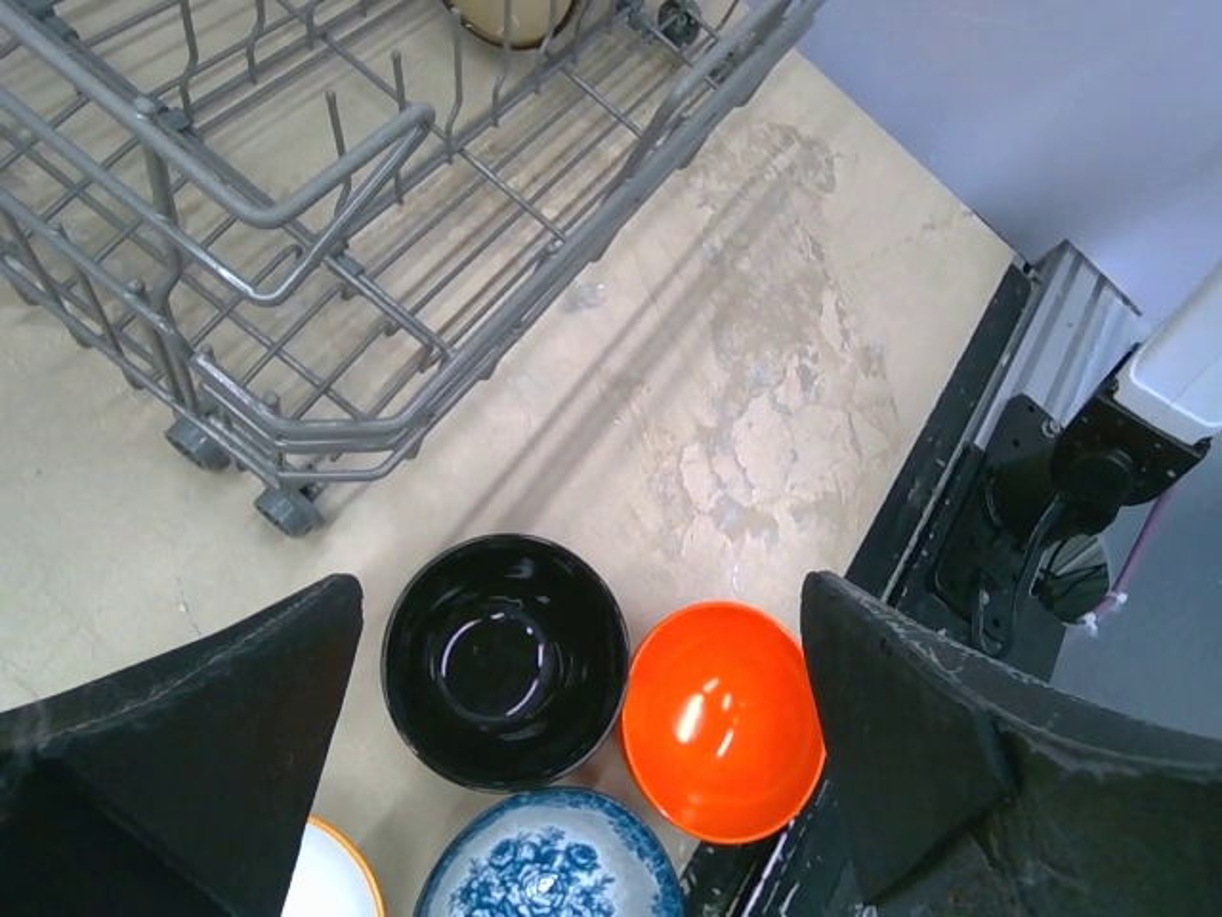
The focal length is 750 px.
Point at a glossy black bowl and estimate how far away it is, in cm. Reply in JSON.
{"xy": [506, 635], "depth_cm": 37.7}
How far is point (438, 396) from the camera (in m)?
0.26
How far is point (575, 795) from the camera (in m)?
0.33
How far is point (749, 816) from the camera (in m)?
0.36
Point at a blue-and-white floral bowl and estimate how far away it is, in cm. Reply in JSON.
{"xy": [562, 851], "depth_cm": 35.4}
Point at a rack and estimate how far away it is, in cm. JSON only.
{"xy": [252, 295], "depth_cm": 20.0}
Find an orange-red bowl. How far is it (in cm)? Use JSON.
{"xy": [722, 740], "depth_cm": 38.9}
